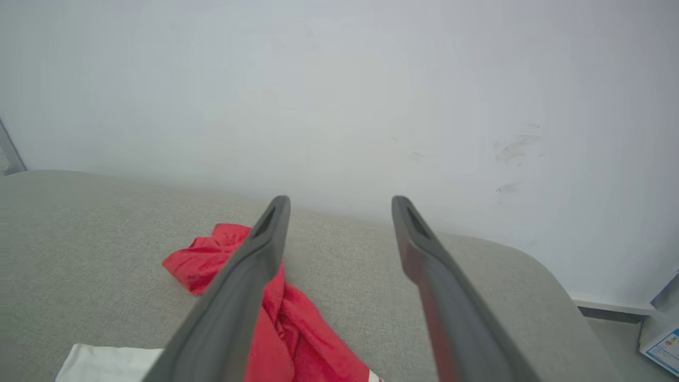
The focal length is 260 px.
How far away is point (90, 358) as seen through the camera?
8.84 inches

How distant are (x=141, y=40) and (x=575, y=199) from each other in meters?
1.034

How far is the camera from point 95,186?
499 millimetres

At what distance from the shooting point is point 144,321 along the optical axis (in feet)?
0.856

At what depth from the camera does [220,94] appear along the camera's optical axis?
59.1 cm

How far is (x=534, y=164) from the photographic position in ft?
1.771

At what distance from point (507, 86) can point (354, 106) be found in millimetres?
296

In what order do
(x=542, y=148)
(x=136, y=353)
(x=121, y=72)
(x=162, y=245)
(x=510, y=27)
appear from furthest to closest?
(x=121, y=72)
(x=542, y=148)
(x=510, y=27)
(x=162, y=245)
(x=136, y=353)

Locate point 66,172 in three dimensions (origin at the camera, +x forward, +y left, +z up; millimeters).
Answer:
(548, 603, 34)

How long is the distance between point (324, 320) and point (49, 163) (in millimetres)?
1088

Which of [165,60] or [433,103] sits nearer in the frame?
[433,103]

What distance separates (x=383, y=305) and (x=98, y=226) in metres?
0.433

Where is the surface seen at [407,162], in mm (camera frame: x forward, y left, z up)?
(589, -157, 59)

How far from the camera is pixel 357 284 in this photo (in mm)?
330

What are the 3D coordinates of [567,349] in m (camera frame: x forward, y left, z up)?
(0.283, -0.264, -0.186)

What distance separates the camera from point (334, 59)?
0.515m

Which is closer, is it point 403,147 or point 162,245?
point 162,245

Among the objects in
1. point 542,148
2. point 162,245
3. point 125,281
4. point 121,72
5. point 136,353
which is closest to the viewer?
point 136,353

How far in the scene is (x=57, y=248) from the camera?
13.24 inches

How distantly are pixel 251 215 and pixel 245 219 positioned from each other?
1.8cm

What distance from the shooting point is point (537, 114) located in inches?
19.55

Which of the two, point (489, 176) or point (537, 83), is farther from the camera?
point (489, 176)

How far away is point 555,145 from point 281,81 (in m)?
0.581
